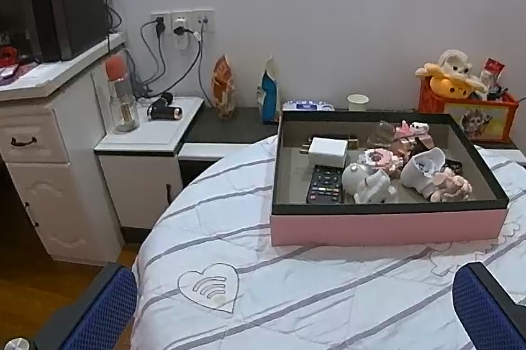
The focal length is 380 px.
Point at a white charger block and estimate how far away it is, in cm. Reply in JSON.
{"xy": [329, 152], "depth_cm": 51.9}
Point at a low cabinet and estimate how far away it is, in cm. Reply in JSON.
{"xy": [152, 144], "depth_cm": 117.2}
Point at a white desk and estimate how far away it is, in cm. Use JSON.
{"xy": [9, 94], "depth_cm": 89.1}
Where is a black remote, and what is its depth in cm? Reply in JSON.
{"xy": [324, 184], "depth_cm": 50.1}
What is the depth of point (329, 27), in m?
1.316
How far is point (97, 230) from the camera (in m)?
1.190
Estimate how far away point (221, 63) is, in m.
1.314
